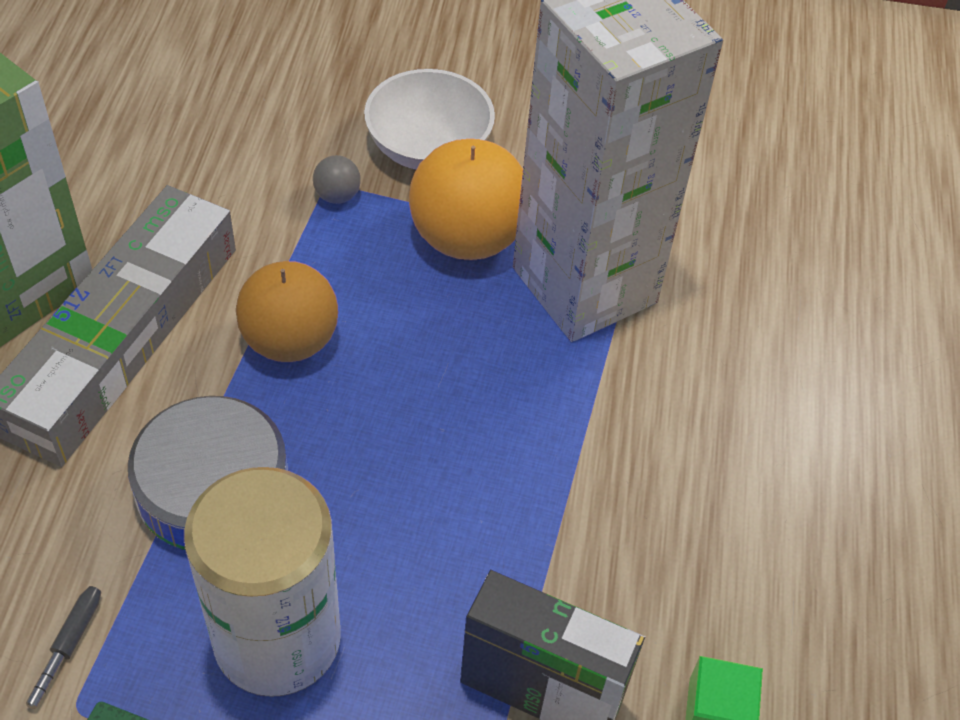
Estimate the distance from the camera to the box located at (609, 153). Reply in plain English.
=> Estimated at 0.692 m.
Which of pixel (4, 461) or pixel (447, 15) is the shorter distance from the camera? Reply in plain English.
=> Pixel (4, 461).
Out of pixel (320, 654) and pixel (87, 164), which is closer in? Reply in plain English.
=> I'd say pixel (320, 654).
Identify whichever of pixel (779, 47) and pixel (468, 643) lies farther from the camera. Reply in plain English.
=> That would be pixel (779, 47).
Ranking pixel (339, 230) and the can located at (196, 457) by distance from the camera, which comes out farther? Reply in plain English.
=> Looks like pixel (339, 230).
